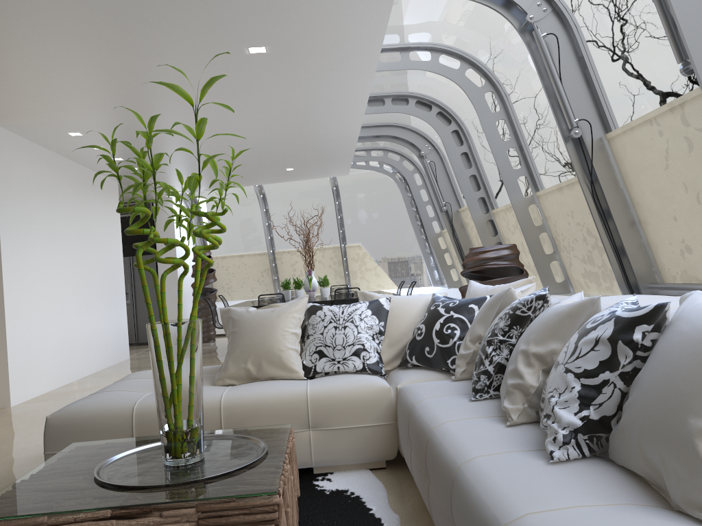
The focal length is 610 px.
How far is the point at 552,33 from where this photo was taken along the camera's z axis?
425 centimetres

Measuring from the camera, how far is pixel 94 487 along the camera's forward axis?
6.62 ft

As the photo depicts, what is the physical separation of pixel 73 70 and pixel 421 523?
440 centimetres

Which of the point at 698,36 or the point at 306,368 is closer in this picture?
the point at 698,36

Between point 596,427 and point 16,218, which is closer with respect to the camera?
point 596,427

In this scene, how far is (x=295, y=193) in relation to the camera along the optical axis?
12.5m

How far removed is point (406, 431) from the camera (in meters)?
2.86

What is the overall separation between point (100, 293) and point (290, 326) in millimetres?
6152

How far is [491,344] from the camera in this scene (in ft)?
8.74

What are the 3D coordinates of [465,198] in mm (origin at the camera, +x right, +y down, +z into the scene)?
(1410, -787, 7464)

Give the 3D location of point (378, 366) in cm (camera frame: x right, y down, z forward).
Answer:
(16, 60, 352)

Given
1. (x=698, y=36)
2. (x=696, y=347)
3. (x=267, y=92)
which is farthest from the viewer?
(x=267, y=92)

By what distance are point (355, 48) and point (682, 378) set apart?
4.11 meters

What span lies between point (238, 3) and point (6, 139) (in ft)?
12.7

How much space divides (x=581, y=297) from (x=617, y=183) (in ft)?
7.07

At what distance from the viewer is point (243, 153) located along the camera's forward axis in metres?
8.56

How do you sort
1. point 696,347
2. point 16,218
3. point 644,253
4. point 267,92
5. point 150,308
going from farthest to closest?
point 16,218, point 267,92, point 644,253, point 150,308, point 696,347

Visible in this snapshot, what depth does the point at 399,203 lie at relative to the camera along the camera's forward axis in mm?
12232

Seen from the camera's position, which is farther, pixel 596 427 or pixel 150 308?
pixel 150 308

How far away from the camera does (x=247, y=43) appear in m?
4.66

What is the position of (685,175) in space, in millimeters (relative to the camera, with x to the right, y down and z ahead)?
(1986, -518, 3605)

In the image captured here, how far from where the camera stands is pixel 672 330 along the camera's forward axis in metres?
1.58

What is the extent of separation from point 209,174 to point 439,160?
12.4 ft
